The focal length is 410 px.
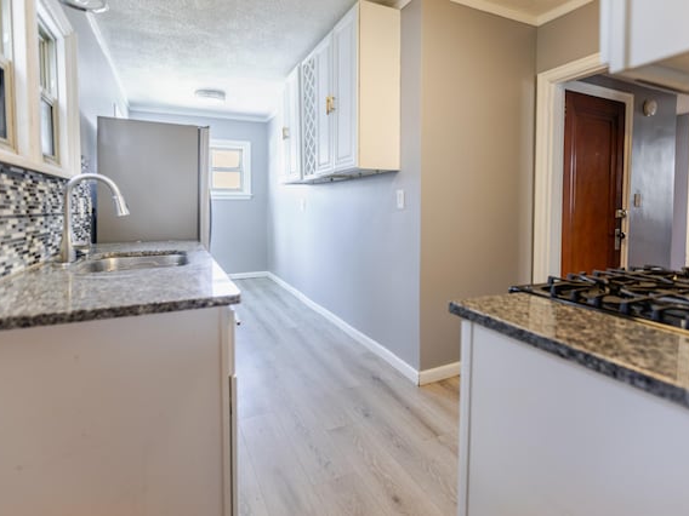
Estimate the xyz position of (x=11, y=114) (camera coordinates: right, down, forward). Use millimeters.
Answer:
(-1180, -510, 1466)

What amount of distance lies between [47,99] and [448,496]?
2548 mm

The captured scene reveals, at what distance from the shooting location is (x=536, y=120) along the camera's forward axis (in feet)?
8.91

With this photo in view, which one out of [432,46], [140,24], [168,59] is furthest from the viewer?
[168,59]

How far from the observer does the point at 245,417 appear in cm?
219

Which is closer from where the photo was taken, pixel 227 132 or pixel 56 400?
pixel 56 400

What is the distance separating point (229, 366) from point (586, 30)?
2722mm

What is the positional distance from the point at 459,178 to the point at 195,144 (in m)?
1.92

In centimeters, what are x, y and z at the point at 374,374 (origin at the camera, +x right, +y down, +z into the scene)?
(20, 78, 270)

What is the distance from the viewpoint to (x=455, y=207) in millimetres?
2577

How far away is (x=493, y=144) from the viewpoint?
267 centimetres

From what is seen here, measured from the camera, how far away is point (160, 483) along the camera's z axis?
44.2 inches

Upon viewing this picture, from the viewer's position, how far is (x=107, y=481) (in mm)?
1068

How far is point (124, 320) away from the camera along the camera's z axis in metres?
1.06

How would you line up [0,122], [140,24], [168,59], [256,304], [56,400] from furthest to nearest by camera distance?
[256,304] > [168,59] > [140,24] > [0,122] > [56,400]

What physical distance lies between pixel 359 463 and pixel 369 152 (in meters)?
1.79

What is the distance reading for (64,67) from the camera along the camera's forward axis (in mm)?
2147

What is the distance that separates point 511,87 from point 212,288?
2.42 metres

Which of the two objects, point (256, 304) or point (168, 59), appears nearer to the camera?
point (168, 59)

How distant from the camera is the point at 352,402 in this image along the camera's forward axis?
7.64 feet

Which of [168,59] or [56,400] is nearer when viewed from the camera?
[56,400]

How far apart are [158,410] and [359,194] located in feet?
7.72

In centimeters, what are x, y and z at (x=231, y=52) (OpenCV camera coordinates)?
(-94, -171, 340)
